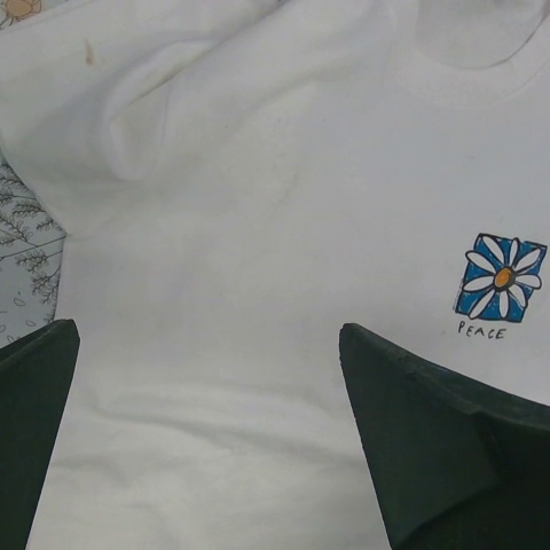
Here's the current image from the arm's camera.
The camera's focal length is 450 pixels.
The gripper must shift which way to line up with the white short-sleeved T-shirt at pixel [300, 177], left or right?
Answer:
right
if the hand moves 20 in straight ahead, does it still fall short of the white short-sleeved T-shirt at pixel [300, 177]
Reply YES or NO.
Answer:
NO
